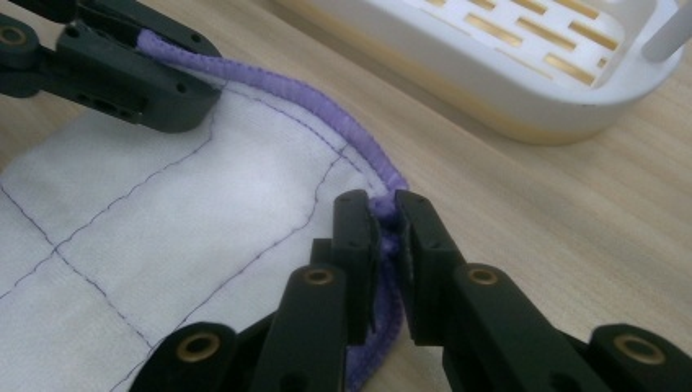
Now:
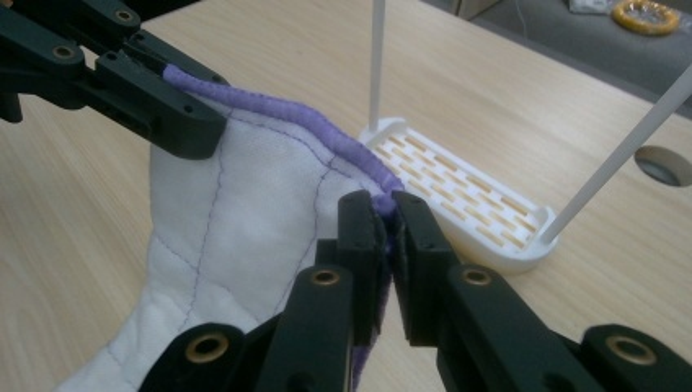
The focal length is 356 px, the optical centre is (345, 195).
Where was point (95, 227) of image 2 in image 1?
out of view
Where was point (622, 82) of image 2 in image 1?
out of view
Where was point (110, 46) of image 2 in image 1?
moved
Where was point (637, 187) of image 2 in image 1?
out of view
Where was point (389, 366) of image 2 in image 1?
hidden
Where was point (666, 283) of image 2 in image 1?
out of view
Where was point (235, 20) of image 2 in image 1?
out of view
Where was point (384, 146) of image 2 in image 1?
out of view
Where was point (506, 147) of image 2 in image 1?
out of view
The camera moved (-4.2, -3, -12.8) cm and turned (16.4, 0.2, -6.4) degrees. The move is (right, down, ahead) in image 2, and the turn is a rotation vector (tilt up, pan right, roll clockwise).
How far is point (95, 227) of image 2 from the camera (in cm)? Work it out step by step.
In image 1: out of view, so can't triangulate
Depth by eye ≈ 27.3 cm
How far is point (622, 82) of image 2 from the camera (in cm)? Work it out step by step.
In image 1: out of view, so can't triangulate
Depth by eye ≈ 141.2 cm
